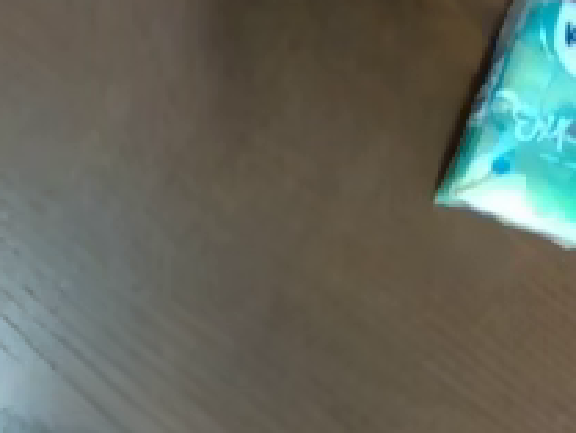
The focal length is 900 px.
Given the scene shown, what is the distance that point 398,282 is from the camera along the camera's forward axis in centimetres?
34.0

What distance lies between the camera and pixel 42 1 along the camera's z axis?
1.006ft

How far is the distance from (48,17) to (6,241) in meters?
0.081

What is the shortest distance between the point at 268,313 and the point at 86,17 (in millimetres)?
124

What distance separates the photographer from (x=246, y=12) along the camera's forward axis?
1.055 ft

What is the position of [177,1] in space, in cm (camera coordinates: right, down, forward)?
(-3.9, -7.5, 31.6)

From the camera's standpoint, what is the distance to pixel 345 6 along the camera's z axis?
0.328 metres

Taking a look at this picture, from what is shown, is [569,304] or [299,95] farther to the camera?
[569,304]

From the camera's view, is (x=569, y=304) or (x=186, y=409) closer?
(x=186, y=409)

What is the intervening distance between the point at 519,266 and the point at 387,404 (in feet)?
0.224

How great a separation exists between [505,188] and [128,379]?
0.143 meters

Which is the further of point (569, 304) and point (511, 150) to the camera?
point (569, 304)

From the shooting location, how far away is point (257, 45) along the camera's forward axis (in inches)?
12.72

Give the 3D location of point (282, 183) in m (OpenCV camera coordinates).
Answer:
(-0.004, -0.012, 0.329)

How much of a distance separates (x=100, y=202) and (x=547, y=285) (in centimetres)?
16.3

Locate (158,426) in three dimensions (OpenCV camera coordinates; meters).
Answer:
(-0.048, 0.077, 0.327)

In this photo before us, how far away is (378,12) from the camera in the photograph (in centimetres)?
33.1

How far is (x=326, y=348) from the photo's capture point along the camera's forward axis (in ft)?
1.107

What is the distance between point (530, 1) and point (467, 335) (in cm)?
11.7

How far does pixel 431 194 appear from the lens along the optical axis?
0.340 meters

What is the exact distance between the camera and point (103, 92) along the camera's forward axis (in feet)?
1.029
